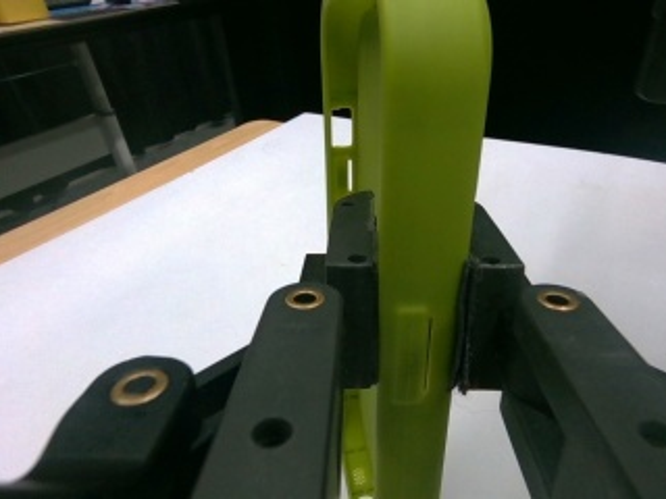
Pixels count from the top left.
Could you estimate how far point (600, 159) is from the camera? roughly 43.5 cm
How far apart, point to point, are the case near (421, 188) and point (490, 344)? roughly 3.4 cm
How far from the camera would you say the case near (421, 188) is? roughly 7.5 cm
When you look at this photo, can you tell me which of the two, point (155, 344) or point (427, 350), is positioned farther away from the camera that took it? point (155, 344)
